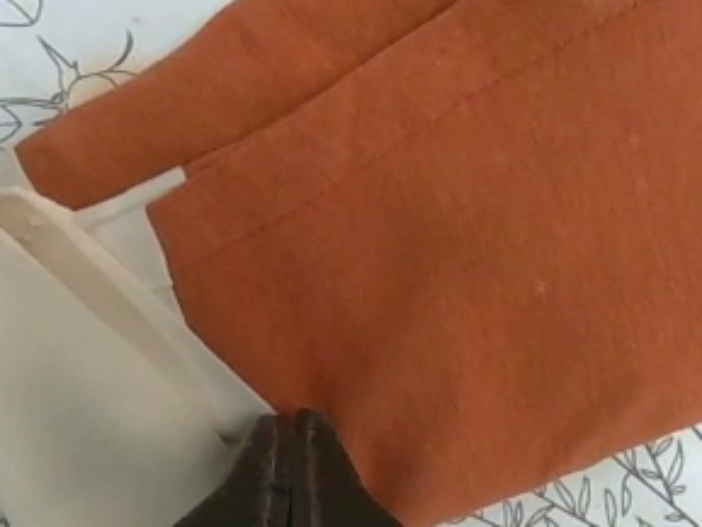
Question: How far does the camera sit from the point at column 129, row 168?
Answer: 15.1 centimeters, roughly.

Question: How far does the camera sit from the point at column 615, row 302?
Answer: 14.7 centimeters, roughly.

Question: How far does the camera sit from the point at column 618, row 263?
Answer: 14.7 centimeters, roughly.

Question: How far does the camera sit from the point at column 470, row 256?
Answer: 14.7 centimeters, roughly.

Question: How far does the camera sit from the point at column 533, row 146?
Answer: 14.7 centimeters, roughly.

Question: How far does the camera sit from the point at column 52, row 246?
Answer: 14.4 centimeters, roughly.

